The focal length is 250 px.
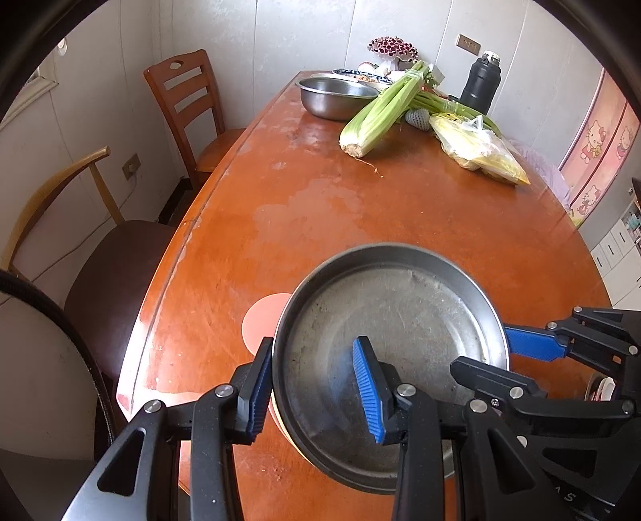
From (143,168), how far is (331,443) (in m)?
1.24

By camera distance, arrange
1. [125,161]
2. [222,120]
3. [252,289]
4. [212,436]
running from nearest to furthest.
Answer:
[212,436], [252,289], [125,161], [222,120]

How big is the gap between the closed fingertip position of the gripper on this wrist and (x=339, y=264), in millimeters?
45

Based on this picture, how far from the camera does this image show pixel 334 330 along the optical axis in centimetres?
13.4

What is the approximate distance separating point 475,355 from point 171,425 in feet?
0.53

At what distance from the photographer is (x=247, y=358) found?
6.35 inches

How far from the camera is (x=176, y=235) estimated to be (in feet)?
0.70

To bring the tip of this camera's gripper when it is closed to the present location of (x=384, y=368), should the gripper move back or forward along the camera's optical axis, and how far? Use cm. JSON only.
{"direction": "back", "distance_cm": 3.6}

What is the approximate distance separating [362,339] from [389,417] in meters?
0.05

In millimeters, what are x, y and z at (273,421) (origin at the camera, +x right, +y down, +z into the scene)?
(-29, 92, 140)

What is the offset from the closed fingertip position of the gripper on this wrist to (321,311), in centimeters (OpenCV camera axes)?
(0.2, -1.7, 0.3)

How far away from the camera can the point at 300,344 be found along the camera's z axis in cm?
12.5

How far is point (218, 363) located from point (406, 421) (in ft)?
0.44

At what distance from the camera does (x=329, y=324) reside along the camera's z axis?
0.13 m

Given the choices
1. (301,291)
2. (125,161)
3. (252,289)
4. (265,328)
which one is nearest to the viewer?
(301,291)

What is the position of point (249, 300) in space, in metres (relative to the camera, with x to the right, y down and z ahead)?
(-0.053, 0.016, 0.186)

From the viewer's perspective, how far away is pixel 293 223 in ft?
0.77

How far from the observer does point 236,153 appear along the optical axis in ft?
0.99

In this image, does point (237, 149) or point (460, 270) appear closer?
point (460, 270)

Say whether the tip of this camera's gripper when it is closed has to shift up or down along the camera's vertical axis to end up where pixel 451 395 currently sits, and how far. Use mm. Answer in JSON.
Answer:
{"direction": "down", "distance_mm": 35}

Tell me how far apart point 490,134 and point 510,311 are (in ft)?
1.31

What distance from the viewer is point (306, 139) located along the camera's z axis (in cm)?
33.7

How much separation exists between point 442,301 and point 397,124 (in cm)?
45.8

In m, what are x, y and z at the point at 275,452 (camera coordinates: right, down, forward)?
(-0.027, 0.110, 0.128)

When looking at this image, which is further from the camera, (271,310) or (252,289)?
(252,289)

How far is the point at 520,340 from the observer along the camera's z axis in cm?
10.9
